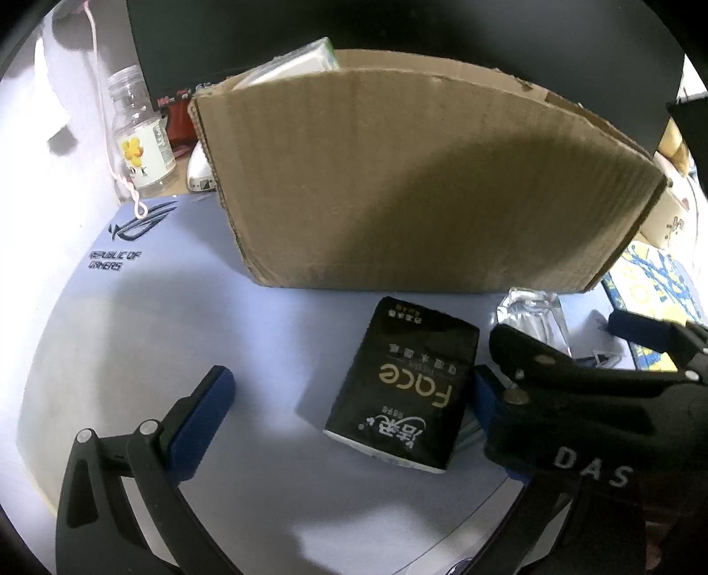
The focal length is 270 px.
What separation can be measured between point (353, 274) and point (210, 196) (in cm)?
16.5

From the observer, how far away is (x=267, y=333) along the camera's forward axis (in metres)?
0.13

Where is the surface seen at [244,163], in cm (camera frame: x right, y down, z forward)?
(-3.6, -4.3, 8.2)

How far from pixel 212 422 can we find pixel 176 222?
0.18 m

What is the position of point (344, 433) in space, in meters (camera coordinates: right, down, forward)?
(-0.002, 0.049, 0.083)

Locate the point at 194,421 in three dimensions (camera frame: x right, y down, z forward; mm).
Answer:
(-49, 42, 69)

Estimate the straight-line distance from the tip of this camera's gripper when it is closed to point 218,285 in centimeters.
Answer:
8.7

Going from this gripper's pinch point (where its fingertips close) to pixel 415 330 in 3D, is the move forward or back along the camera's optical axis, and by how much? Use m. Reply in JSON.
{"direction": "back", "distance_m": 0.024}

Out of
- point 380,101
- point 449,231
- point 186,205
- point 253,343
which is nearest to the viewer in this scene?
point 380,101

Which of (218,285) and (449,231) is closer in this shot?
(449,231)

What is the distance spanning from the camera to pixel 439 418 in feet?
0.28

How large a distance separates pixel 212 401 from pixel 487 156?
0.13m

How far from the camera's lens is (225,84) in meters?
0.09

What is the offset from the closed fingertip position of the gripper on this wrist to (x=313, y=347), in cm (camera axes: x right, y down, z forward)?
(-1.7, -0.8, -0.6)

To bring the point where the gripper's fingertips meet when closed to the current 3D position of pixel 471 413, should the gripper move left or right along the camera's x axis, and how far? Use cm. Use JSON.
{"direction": "right", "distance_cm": 5.3}

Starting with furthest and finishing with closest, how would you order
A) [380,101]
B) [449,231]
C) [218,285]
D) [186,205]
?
1. [186,205]
2. [218,285]
3. [449,231]
4. [380,101]

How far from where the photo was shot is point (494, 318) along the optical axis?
131mm

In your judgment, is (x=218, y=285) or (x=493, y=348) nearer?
(x=493, y=348)

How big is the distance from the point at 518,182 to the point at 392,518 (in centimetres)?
13.4

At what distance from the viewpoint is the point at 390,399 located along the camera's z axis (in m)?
0.09

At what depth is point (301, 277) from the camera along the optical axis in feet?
0.44

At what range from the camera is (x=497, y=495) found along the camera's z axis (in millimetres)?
77

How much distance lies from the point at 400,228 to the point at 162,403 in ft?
0.45

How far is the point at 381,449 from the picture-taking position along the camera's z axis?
0.08 m

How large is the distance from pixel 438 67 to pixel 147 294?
26.6cm

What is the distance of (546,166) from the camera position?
7.0 centimetres
